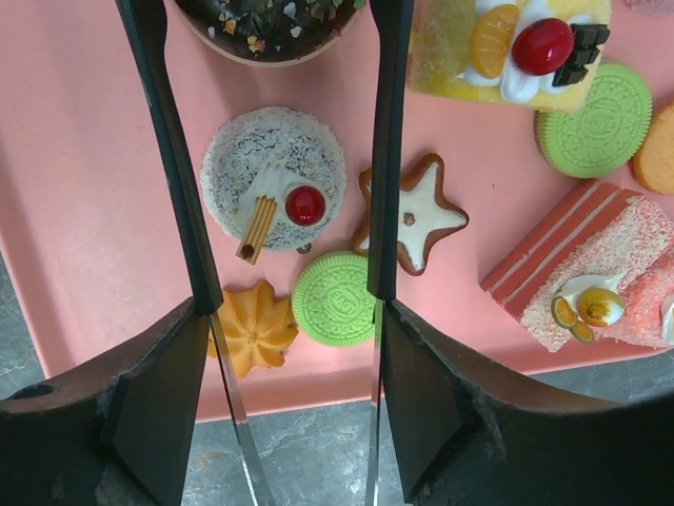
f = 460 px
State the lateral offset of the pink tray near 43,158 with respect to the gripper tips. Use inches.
3.7 in left
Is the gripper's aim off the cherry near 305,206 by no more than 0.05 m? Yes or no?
yes
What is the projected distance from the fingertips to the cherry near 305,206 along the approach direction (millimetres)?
roughly 25 mm
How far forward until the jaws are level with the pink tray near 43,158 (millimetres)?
roughly 56 mm
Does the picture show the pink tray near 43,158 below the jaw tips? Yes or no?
no
